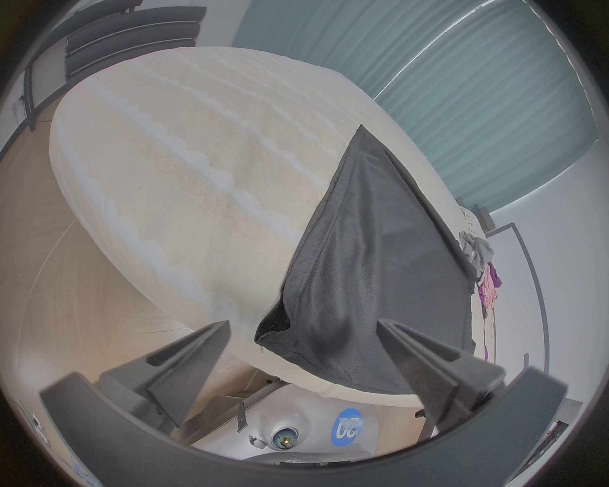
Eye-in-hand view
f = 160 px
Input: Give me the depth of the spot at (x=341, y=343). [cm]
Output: 11.5
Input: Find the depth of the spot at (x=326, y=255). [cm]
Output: 13.8
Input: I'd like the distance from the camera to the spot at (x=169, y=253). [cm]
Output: 8.9
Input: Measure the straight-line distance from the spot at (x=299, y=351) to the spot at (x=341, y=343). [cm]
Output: 3.4
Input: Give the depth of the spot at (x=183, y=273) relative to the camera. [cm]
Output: 9.1
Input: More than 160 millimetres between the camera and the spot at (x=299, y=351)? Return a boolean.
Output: false
